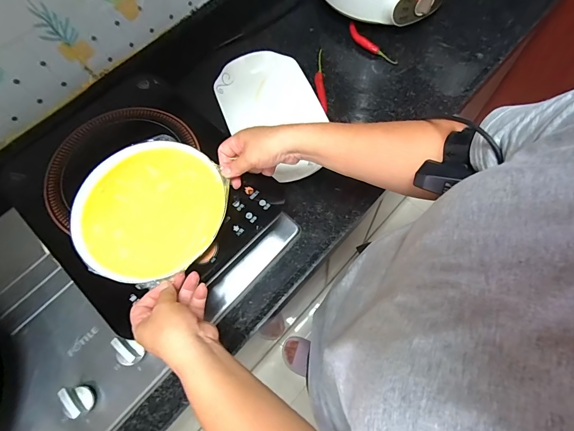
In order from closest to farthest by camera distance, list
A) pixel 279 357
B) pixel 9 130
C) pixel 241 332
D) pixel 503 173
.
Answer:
pixel 503 173 < pixel 241 332 < pixel 9 130 < pixel 279 357

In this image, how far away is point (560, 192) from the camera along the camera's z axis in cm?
17.4

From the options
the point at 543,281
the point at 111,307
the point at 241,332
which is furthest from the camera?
the point at 241,332

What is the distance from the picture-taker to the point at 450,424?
156 mm

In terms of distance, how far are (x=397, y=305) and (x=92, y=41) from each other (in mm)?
692

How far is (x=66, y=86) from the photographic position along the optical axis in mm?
643

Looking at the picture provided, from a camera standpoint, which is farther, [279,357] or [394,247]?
[279,357]

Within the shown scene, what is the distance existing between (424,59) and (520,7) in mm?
270

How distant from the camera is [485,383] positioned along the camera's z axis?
15.8cm

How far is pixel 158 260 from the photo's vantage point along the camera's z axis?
1.438 ft

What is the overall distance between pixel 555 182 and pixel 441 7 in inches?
29.38

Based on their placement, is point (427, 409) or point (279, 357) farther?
point (279, 357)

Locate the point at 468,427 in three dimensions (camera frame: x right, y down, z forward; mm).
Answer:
(87, 101, 150)

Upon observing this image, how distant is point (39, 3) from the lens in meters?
0.539

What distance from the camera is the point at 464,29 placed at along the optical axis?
2.281ft

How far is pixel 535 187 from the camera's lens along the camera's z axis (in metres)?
0.187

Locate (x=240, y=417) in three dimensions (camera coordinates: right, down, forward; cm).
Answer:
(-4.0, 18.0, 30.1)

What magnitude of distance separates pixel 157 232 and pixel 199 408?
227mm

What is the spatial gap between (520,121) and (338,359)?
0.258 meters

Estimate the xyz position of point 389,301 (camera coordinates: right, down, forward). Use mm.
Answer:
(77, 64, 241)

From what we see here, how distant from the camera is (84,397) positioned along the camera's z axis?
0.489m

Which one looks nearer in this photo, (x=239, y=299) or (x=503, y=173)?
(x=503, y=173)
